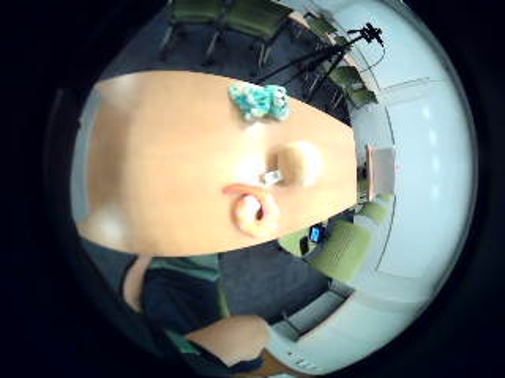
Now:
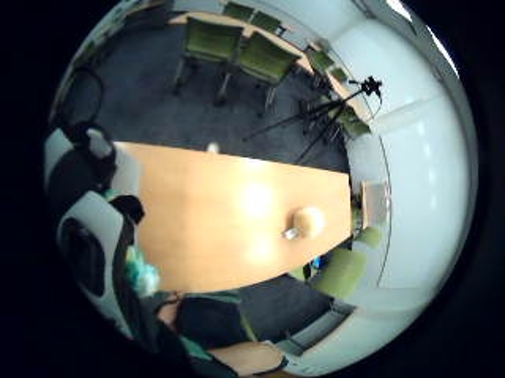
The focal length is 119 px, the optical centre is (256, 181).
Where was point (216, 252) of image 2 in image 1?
[156, 191]
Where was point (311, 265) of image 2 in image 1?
[309, 239]
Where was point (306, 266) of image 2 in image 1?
[304, 241]
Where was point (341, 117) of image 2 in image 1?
[344, 81]
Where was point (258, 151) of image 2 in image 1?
hidden
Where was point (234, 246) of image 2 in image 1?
[181, 183]
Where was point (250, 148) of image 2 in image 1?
hidden
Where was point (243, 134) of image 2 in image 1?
hidden
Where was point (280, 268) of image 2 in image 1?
[258, 230]
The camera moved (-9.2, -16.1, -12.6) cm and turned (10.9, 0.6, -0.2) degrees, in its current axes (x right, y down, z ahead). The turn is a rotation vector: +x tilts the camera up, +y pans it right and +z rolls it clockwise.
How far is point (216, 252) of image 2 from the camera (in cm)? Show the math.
Match in image 1: (156, 191)
Lens distortion: too large to triangulate
Depth by eye ~ 32.0 cm
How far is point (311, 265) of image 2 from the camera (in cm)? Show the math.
Match in image 1: (309, 239)
Lens distortion: too large to triangulate
Depth by eye ~ 90.0 cm
